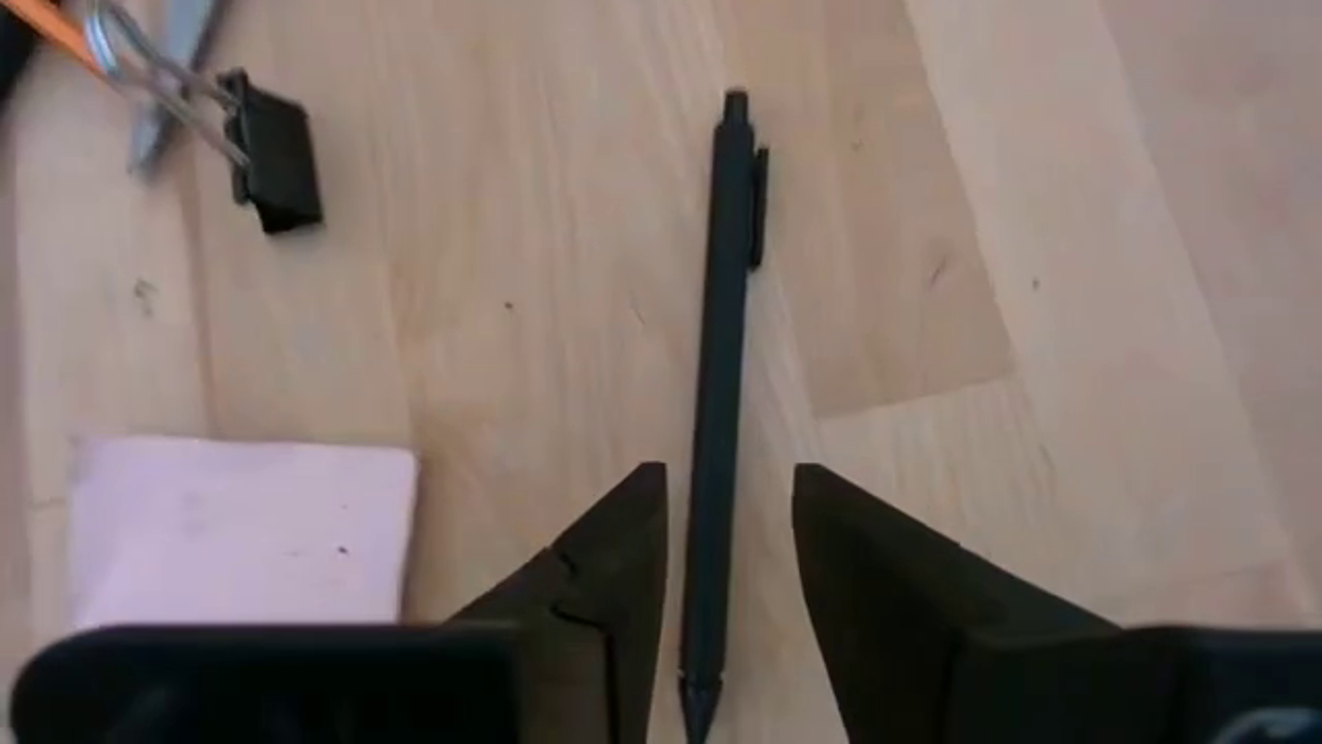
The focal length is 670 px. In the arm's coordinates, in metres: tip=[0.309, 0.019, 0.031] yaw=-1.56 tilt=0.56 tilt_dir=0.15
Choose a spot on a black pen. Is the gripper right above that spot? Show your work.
Black pen: pixel (715, 393)
Where the gripper would land: (727, 493)
Error right in the image ≈ -0.002 m
Error up in the image ≈ 0.022 m
Image right, in the arm's axes = (cos(yaw), sin(yaw)) = (cos(-1.56), sin(-1.56)) = (0.011, -1.000)
Image up, in the arm's axes = (-sin(yaw), cos(yaw)) = (1.000, 0.011)
Move = error right * image right + error up * image up = -0.002 * (0.011, -1.000) + 0.022 * (1.000, 0.011) = (0.022, 0.002) m
New position = tip + move = (0.309, 0.019) + (0.022, 0.002) = (0.331, 0.021) m
Length of the move = sqrt(0.022^2 + 0.002^2) = 0.022 m
Lined up (within 0.02 m)? 0.022 >= 0.02, so no
